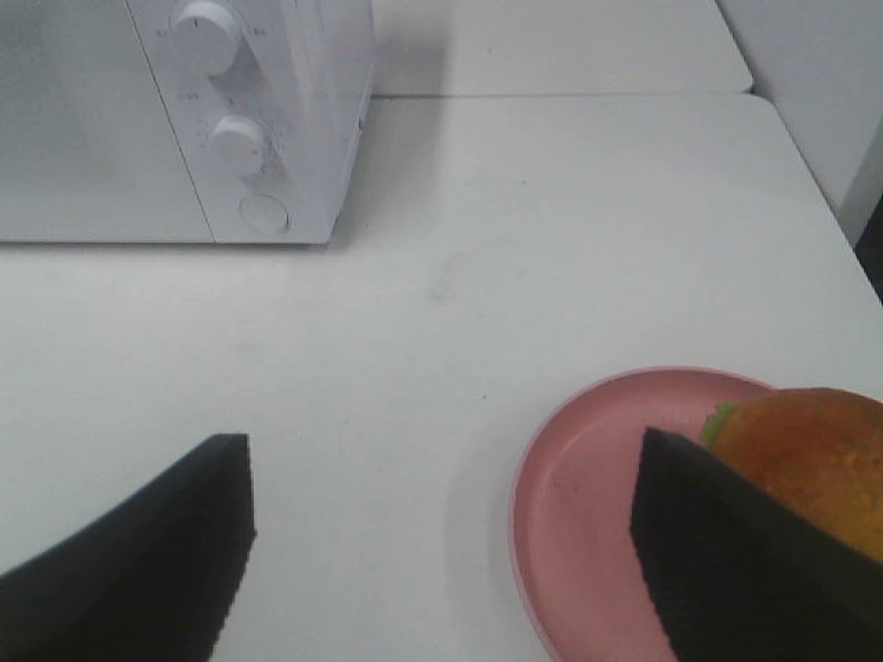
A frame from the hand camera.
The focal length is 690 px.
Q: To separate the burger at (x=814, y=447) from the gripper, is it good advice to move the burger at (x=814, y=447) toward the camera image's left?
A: No.
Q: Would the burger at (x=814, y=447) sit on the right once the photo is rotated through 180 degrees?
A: No.
